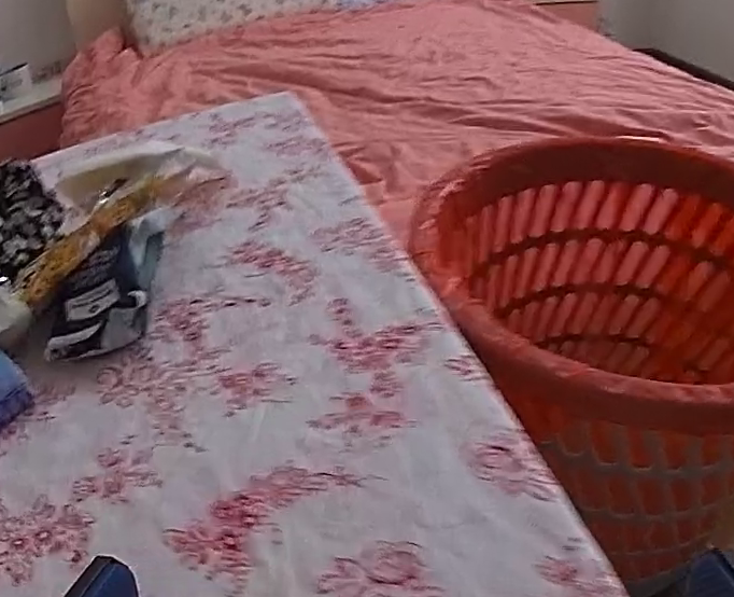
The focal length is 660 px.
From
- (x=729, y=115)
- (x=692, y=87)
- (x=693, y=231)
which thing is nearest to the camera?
(x=693, y=231)

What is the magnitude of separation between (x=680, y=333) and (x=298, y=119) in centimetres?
35.3

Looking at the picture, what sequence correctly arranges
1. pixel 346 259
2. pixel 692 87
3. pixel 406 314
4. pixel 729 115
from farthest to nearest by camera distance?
pixel 692 87
pixel 729 115
pixel 346 259
pixel 406 314

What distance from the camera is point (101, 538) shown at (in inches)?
8.44

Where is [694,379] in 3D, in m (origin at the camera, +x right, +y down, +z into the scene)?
(0.265, 0.062, 0.488)

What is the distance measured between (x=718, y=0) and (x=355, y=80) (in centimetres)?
206.3

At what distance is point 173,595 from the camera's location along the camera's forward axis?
0.635 feet

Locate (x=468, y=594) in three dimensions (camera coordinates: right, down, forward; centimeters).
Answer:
(3.0, 8.9, 18.5)

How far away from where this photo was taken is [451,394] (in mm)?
256

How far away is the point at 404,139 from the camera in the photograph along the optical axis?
1.131m

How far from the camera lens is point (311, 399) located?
26.2 cm

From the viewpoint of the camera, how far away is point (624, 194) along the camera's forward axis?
469 mm

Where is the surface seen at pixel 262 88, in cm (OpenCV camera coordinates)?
(-24.7, -48.9, 148.3)

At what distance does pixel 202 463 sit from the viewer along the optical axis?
239 millimetres

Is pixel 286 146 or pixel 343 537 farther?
pixel 286 146

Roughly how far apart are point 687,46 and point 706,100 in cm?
186.9

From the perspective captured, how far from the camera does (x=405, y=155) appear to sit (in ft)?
3.466

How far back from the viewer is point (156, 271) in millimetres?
357

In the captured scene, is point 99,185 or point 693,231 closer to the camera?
point 99,185

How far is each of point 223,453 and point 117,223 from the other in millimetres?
148

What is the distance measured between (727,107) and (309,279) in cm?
122.2

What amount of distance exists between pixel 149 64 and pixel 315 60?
52.7 cm

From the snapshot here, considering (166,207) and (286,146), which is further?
(286,146)
